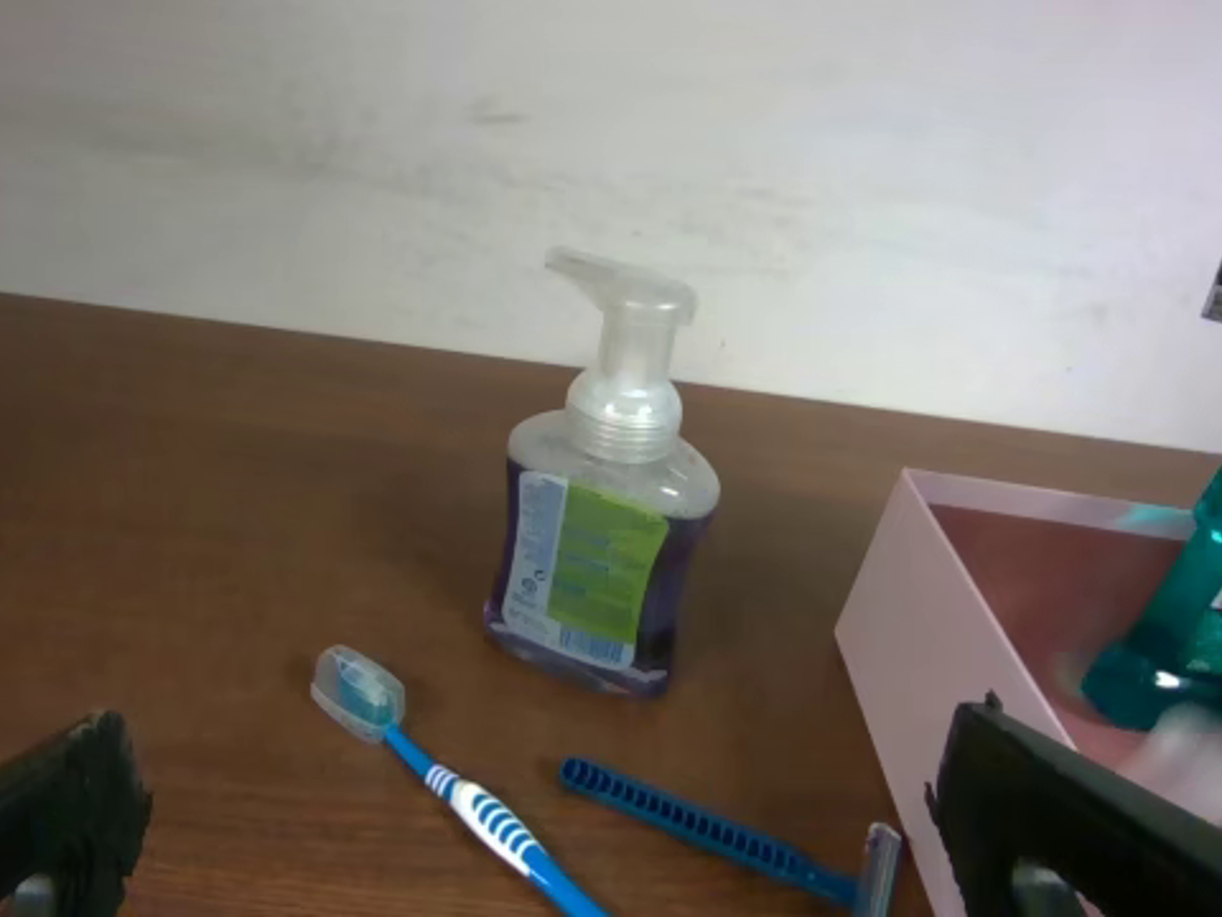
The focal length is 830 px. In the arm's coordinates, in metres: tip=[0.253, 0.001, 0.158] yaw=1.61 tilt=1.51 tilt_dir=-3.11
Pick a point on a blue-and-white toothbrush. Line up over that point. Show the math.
Blue-and-white toothbrush: pixel (355, 686)
Where the gripper would land: below the image
Gap right in the image ≈ -0.049 m
Gap up in the image ≈ 0.155 m
Image right, in the arm's axes = (cos(yaw), sin(yaw)) = (cos(1.61), sin(1.61)) = (-0.039, 0.999)
Image up, in the arm's axes = (-sin(yaw), cos(yaw)) = (-0.999, -0.039)
Move = gap right · image right + gap up · image up = -0.049 · (-0.039, 0.999) + 0.155 · (-0.999, -0.039) = (-0.153, -0.055) m
Goal = tip + move = (0.253, 0.001) + (-0.153, -0.055) = (0.100, -0.054) m
Length of the move = √((-0.153)² + (-0.055)²) = 0.163 m
Lined up already (within 0.02 m)? 0.163 ≥ 0.02, so no
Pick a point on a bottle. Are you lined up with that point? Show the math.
Bottle: pixel (614, 487)
Where the gripper would land: below the image
Gap right in the image ≈ 0.034 m
Gap up in the image ≈ 0.182 m
Image right, in the arm's axes = (cos(yaw), sin(yaw)) = (cos(1.61), sin(1.61)) = (-0.039, 0.999)
Image up, in the arm's axes = (-sin(yaw), cos(yaw)) = (-0.999, -0.039)
Move = gap right · image right + gap up · image up = 0.034 · (-0.039, 0.999) + 0.182 · (-0.999, -0.039) = (-0.183, 0.027) m
Goal = tip + move = (0.253, 0.001) + (-0.183, 0.027) = (0.070, 0.028) m
Length of the move = √((-0.183)² + 0.027²) = 0.185 m
Lined up (within 0.02 m)? 0.185 ≥ 0.02, so no
